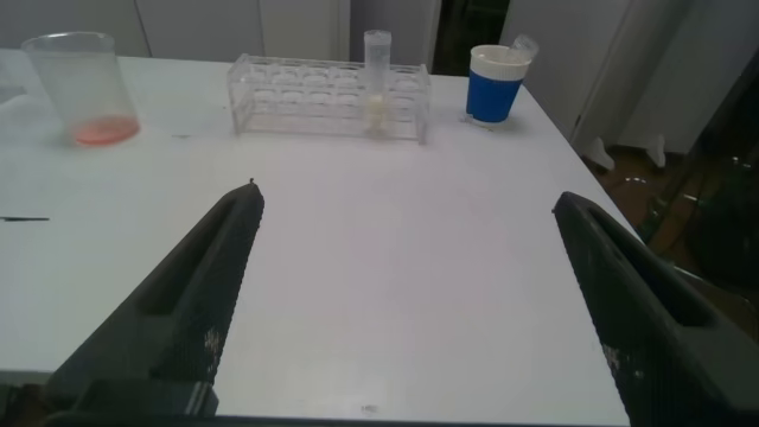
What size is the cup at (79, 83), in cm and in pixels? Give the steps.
True span ≈ 12.1 cm
Opposite edges: (64, 34), (98, 145)
Span in the image = √((98 − 64)² + (145 − 34)²) = 116 px
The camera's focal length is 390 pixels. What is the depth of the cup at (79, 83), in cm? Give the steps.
Distance from the camera = focal length × true span / span in the image = 390 × 12.1 / 116 = 40.7 cm
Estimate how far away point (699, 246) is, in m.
1.361
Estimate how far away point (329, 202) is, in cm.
38.8
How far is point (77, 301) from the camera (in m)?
0.283
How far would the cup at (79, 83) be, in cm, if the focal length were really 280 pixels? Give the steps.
Distance from the camera = focal length × true span / span in the image = 280 × 12.1 / 116 = 29.2 cm
